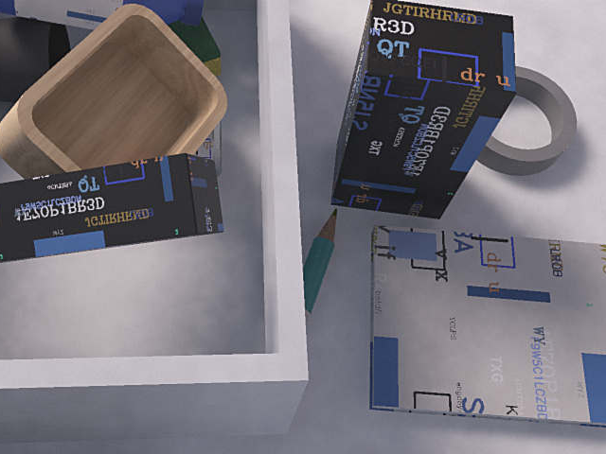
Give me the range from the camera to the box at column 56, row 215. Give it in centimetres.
Approximately 33.8cm.
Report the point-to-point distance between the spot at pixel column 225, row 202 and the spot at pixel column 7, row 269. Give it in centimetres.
Approximately 17.4cm.
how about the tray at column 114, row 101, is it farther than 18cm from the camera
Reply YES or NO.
YES.
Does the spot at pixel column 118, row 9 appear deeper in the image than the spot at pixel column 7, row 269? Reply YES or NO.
NO.
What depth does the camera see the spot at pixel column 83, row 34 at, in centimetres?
Approximately 59.9cm.
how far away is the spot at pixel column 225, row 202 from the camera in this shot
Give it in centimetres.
Approximately 53.7cm.
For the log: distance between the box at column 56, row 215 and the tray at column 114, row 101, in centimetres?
Approximately 13.4cm.
